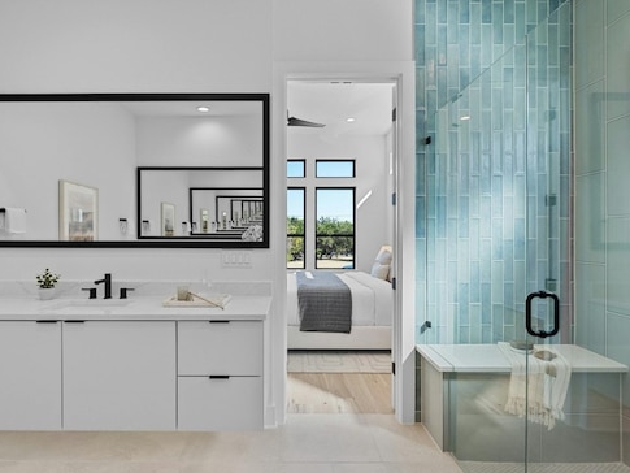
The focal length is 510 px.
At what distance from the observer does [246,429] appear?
2344 millimetres

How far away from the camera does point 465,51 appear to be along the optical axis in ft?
10.3

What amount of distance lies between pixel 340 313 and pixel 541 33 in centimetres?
323

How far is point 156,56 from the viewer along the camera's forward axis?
3.00m

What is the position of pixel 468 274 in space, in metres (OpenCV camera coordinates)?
(0.79, 0.20, 2.69)

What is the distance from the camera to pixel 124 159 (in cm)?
301

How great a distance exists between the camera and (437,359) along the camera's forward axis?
9.28 feet

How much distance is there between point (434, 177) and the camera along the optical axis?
10.2 ft

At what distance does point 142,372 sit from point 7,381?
2.06ft

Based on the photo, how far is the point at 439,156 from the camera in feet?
10.0

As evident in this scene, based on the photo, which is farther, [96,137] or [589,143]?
[96,137]

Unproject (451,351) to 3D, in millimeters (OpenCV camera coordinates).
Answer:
(737, 625, 2814)

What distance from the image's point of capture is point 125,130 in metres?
3.00

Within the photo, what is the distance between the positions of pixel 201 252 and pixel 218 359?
90cm

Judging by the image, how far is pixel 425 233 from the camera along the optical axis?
3136 mm

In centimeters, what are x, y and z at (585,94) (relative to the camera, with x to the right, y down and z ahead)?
(85, -45, 166)

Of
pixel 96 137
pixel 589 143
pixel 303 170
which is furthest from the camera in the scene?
pixel 303 170

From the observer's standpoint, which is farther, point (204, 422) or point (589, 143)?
point (204, 422)

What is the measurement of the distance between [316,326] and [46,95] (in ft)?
9.61

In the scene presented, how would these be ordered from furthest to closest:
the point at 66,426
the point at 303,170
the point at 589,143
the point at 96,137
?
the point at 303,170 → the point at 96,137 → the point at 66,426 → the point at 589,143

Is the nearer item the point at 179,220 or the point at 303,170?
the point at 179,220

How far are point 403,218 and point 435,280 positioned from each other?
42 centimetres

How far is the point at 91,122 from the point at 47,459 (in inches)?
74.4
